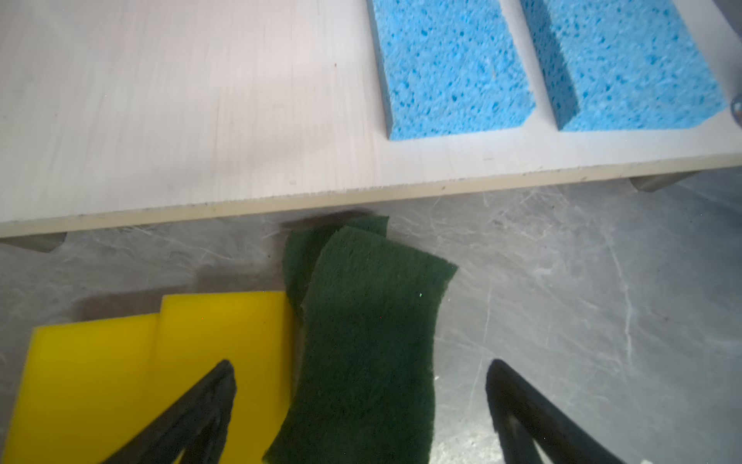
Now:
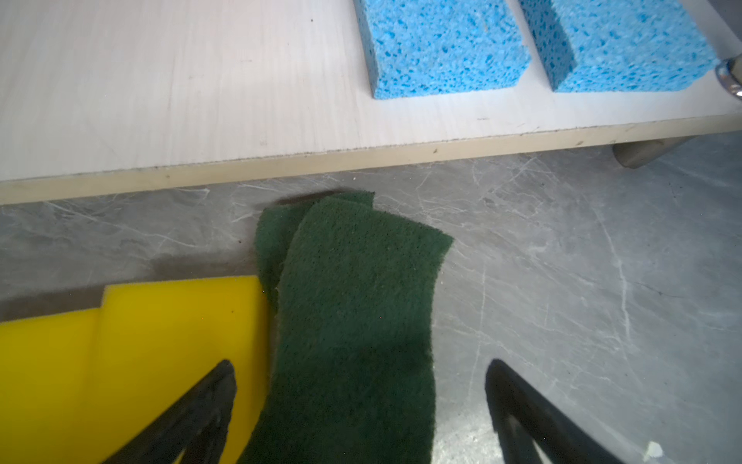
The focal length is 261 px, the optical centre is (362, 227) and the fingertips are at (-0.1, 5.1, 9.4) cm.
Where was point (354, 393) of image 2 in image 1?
[365, 399]
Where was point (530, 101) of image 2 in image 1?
[535, 141]
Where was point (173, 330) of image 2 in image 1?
[216, 335]
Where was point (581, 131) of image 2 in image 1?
[584, 170]
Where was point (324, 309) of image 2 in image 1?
[341, 327]
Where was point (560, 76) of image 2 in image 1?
[565, 117]
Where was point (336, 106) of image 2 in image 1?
[355, 148]
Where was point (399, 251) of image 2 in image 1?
[407, 278]
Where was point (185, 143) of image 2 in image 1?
[229, 181]
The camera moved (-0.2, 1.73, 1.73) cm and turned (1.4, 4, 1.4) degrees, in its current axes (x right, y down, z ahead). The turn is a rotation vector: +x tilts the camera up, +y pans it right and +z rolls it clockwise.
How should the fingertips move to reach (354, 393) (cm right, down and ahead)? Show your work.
In image 1: (365, 399)
Lens distortion: small, but non-square pixels can throw off triangulation
Estimated depth ≈ 9.9 cm
Right of the camera ≈ -0.3 cm
Down from the camera ≈ 5.9 cm
From the fingertips = (right, down, depth) − fingertips = (-0.3, 5.9, 9.9) − (-0.1, 5.1, 9.4) = (-0.2, 0.8, 0.5) cm
Between the fingers? yes
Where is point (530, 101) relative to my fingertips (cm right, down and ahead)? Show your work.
In image 1: (535, 141)
Lens distortion: small
Without the rotation = (535, 141) rotated by (-1.4, -4, -1.4) degrees = (507, 148)
Disparity in y = 148 − 101 = 47 px
Pixels from centre = 148 − 227 = -79 px
Depth = (focal length × move down − pixels from centre × move ahead) ÷ disparity = (261 × 1.73 − (-79) × 1.73) ÷ 47 = (451.53 − (-136.67)) ÷ 47 = 588.2 ÷ 47 = 12.5 cm
Right of the camera ≈ 8.1 cm
Down from the camera ≈ -5.6 cm
From the fingertips = (right, down, depth) − fingertips = (8.1, -5.6, 12.5) − (-0.1, 5.1, 9.4) = (8.2, -10.7, 3.1) cm
Between the fingers? no
